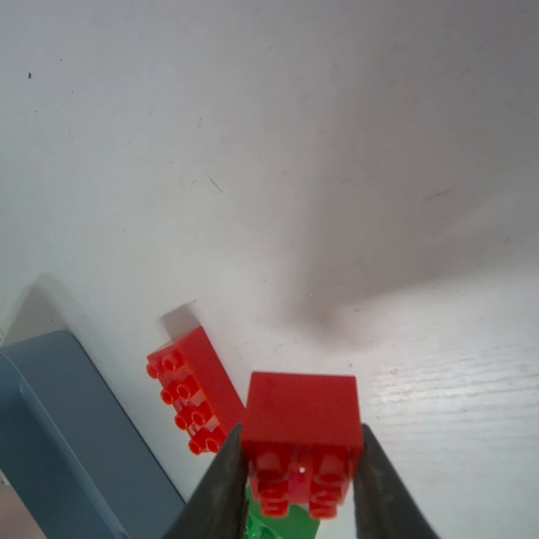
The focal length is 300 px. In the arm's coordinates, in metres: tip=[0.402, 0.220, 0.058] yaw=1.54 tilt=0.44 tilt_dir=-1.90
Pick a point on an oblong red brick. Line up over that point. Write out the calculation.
Oblong red brick: at (191, 395)
Where the gripper would land: (298, 439)
Offset right in the picture: about -0.078 m
Offset up in the picture: about -0.037 m (measured in the arm's xy plane; from this camera angle, the point appears above the landing spot)
Picture right, in the arm's axes = (cos(yaw), sin(yaw)) = (cos(1.54), sin(1.54)) = (0.031, 1.000)
Picture up, in the arm's axes = (-sin(yaw), cos(yaw)) = (-1.000, 0.031)
Move = offset right * picture right + offset up * picture up = -0.078 * (0.031, 1.000) + (-0.037) * (-1.000, 0.031) = (0.035, -0.079) m
Goal = tip + move = (0.402, 0.220) + (0.035, -0.079) = (0.437, 0.141) m
Distance to move = sqrt(0.035^2 + (-0.079)^2) = 0.086 m
Lined up to begin with (within 0.02 m)? 0.086 >= 0.02, so no
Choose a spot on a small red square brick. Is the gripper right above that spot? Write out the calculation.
Small red square brick: at (302, 413)
Where the gripper would land: (298, 439)
Offset right in the picture: about 0.004 m
Offset up in the picture: about 0.017 m
Picture right, in the arm's axes = (cos(yaw), sin(yaw)) = (cos(1.54), sin(1.54)) = (0.031, 1.000)
Picture up, in the arm's axes = (-sin(yaw), cos(yaw)) = (-1.000, 0.031)
Move = offset right * picture right + offset up * picture up = 0.004 * (0.031, 1.000) + 0.017 * (-1.000, 0.031) = (-0.017, 0.005) m
Goal = tip + move = (0.402, 0.220) + (-0.017, 0.005) = (0.385, 0.225) m
Distance to move = sqrt((-0.017)^2 + 0.005^2) = 0.018 m
Lined up (within 0.02 m)? 0.018 < 0.02, so yes
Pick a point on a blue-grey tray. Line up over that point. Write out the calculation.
Blue-grey tray: at (58, 420)
Where the gripper would land: (298, 439)
Offset right in the picture: about -0.188 m
Offset up in the picture: about -0.083 m (measured in the arm's xy plane; from this camera angle, the point appears above the landing spot)
Picture right, in the arm's axes = (cos(yaw), sin(yaw)) = (cos(1.54), sin(1.54)) = (0.031, 1.000)
Picture up, in the arm's axes = (-sin(yaw), cos(yaw)) = (-1.000, 0.031)
Move = offset right * picture right + offset up * picture up = -0.188 * (0.031, 1.000) + (-0.083) * (-1.000, 0.031) = (0.077, -0.191) m
Goal = tip + move = (0.402, 0.220) + (0.077, -0.191) = (0.479, 0.029) m
Distance to move = sqrt(0.077^2 + (-0.191)^2) = 0.206 m
Lined up to begin with (within 0.02 m)? 0.206 >= 0.02, so no
